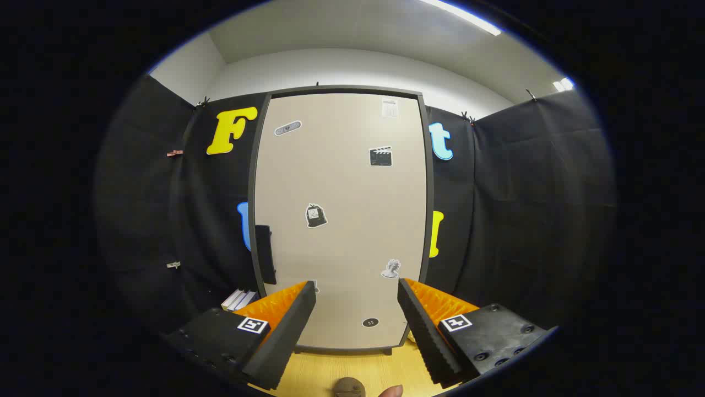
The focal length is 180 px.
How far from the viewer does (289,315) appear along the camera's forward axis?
0.292 ft

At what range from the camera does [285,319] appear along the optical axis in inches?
3.24

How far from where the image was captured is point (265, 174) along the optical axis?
0.324 m

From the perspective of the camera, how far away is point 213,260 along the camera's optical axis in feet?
2.097

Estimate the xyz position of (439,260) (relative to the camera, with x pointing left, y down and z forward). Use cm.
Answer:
(-47.7, 36.2, 91.8)

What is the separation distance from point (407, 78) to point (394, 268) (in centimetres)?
134.5

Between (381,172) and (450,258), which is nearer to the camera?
(381,172)

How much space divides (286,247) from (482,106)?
5.725 feet

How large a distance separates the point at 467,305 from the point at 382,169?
30.4 centimetres

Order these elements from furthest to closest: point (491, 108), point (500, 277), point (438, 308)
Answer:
point (491, 108) → point (500, 277) → point (438, 308)

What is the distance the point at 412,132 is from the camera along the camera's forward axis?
34.7 cm

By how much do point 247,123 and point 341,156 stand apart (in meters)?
0.782

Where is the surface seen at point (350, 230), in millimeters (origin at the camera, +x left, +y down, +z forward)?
(12, 54, 341)

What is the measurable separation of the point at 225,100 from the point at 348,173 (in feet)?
3.555

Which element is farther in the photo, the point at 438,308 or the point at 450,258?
the point at 450,258

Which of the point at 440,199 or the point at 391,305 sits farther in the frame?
the point at 440,199

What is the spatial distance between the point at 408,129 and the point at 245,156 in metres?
0.770

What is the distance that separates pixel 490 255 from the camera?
2.640 ft

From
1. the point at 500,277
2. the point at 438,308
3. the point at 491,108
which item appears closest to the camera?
the point at 438,308

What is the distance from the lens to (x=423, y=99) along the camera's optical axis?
1.135 ft

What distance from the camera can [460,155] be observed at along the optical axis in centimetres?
93.1

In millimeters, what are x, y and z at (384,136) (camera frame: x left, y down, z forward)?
(-57, -162, 342)

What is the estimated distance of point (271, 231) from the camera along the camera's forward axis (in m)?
0.327
